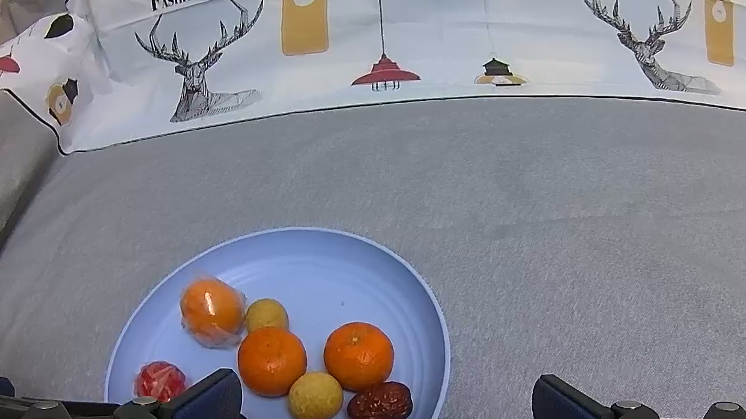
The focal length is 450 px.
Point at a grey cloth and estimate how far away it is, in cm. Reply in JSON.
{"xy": [673, 256], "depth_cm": 28.3}
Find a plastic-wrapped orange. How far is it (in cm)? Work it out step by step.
Location: (212, 308)
Opposite edges: (212, 277), (212, 347)
Size in the image = 347 - 277 = 70 px
Actual size ≈ 4.3 cm
Depth = focal length · actual size / size in the image = 450 · 4.3 / 70 = 27.6 cm
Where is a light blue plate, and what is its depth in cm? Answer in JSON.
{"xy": [329, 278], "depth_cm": 29.6}
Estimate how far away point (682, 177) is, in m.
0.346
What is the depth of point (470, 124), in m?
0.426
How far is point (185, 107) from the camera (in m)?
0.525
